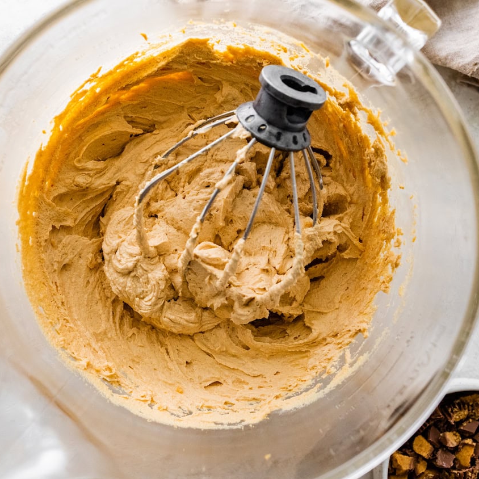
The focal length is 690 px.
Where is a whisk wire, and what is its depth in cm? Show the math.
Pixel: (207, 209)
Endpoints: (180, 273), (253, 138)
Size in the image = √((253 - 180)² + (273 - 138)²) = 153 px
True size ≈ 7.5 cm
Depth = focal length × true size / size in the image = 690 × 7.5 / 153 = 33.8 cm
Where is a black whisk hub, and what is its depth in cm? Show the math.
Pixel: (282, 108)
Endpoints: (264, 144), (299, 72)
Size in the image = √((299 - 264)² + (144 - 72)²) = 80 px
True size ≈ 3.6 cm
Depth = focal length × true size / size in the image = 690 × 3.6 / 80 = 31.1 cm
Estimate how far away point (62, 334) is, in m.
0.369
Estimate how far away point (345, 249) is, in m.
0.390
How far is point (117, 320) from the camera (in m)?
0.393
